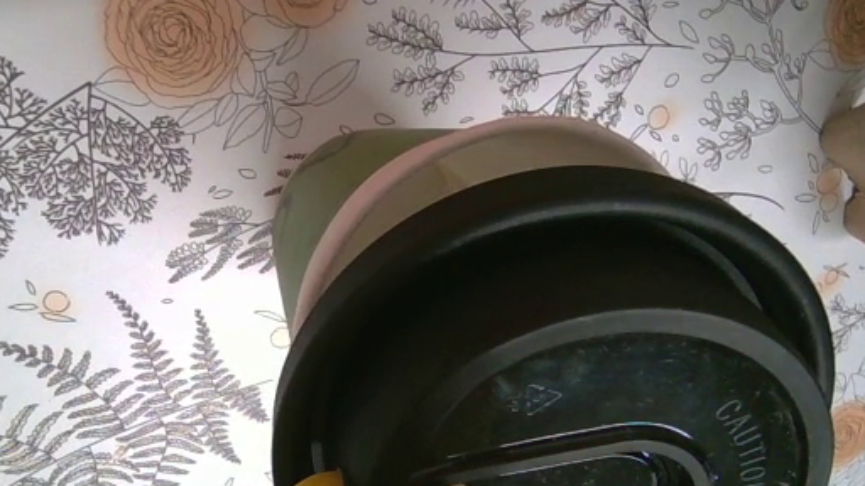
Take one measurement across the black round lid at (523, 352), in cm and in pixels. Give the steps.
Physical size ≈ 7.7 cm
Opposite edges: (330, 287), (830, 457)
Size in the image = √((830 − 330)² + (457 − 287)²) = 528 px
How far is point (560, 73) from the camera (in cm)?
22.8
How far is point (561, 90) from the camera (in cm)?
23.0
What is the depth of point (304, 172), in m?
0.203
